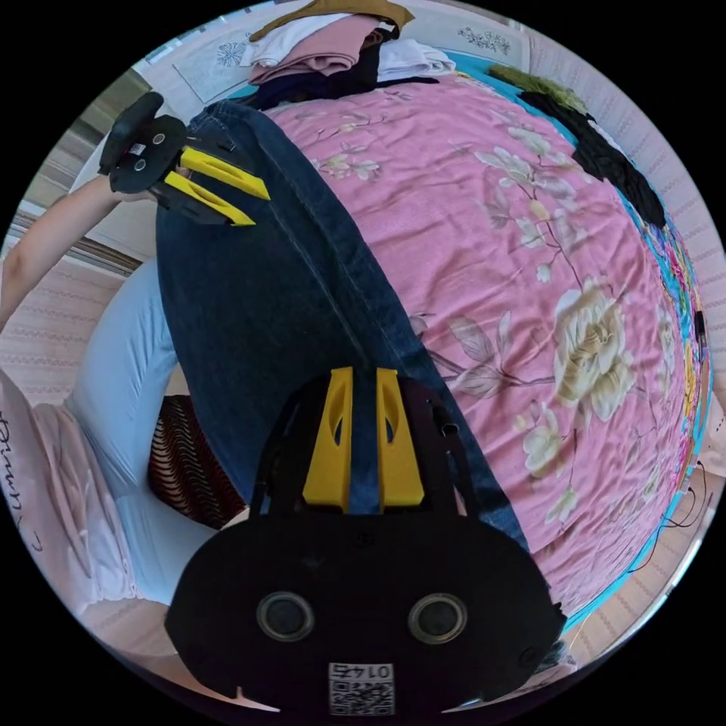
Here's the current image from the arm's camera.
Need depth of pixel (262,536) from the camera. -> ~4.2 centimetres
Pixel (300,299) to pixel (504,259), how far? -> ~21.3 centimetres
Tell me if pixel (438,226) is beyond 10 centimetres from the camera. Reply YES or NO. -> YES
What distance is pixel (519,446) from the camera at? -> ~16.3 centimetres
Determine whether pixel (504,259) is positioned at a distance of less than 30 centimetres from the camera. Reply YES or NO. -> YES
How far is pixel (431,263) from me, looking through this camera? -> ~18.0 centimetres
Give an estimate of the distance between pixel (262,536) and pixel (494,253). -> ~27.4 centimetres
